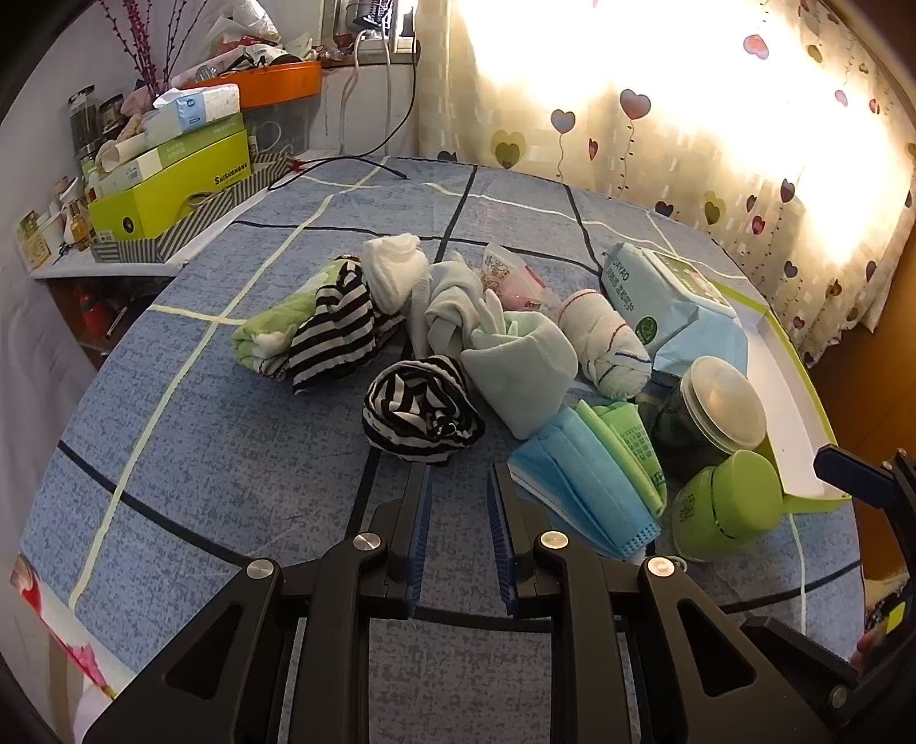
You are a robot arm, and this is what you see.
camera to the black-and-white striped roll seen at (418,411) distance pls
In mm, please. 180 millimetres.
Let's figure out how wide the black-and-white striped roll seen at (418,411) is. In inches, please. 2.3 inches.
